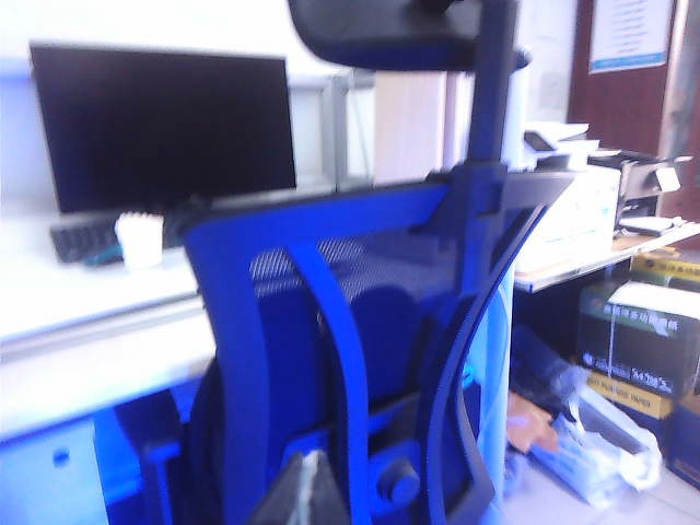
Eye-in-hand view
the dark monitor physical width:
31.7 cm
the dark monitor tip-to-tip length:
49.4 cm
